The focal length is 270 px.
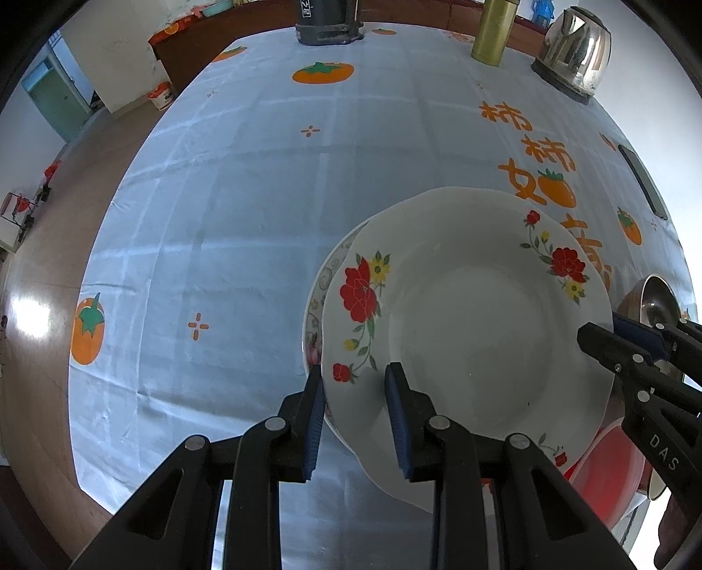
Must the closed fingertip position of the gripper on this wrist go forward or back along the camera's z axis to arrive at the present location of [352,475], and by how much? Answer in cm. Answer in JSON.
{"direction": "forward", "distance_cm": 2.3}

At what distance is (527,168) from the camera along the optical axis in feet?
0.73

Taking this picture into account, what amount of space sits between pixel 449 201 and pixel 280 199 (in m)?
0.14

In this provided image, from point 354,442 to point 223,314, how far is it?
13.8 centimetres

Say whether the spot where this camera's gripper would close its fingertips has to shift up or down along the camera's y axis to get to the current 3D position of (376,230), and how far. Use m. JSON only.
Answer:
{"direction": "up", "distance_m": 0.071}

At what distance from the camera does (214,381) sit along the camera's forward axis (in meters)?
0.17

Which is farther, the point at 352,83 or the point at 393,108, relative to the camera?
the point at 352,83

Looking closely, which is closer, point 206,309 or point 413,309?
point 413,309

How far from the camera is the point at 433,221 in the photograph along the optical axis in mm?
139

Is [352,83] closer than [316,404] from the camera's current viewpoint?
No

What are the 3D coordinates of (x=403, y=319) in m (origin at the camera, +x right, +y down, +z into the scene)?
(0.027, 0.009, 0.143)

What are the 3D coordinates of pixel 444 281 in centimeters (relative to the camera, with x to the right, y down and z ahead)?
(5.2, -1.2, 14.9)

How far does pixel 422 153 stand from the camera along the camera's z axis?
8.85 inches

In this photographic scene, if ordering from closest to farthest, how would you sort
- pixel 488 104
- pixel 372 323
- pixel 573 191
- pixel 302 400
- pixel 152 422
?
pixel 302 400, pixel 372 323, pixel 152 422, pixel 573 191, pixel 488 104

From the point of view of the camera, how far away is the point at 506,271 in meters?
0.15

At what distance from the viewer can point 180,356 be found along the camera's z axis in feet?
0.59

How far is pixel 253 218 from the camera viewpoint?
210 millimetres

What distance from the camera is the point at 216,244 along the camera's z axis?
20.4cm

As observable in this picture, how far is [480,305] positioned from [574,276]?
0.07m

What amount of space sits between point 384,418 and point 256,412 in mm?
97

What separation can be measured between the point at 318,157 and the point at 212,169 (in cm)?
11.6

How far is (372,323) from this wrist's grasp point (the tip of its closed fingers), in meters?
0.03

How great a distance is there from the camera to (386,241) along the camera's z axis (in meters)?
0.14

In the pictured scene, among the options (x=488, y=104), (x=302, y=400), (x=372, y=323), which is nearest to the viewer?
(x=302, y=400)

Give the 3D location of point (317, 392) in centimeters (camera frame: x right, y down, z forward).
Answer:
(-1.4, 3.4, 9.8)

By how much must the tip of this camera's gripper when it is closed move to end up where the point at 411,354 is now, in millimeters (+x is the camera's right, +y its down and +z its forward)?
(31, -6, 10)

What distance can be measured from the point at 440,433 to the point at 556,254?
0.14 m
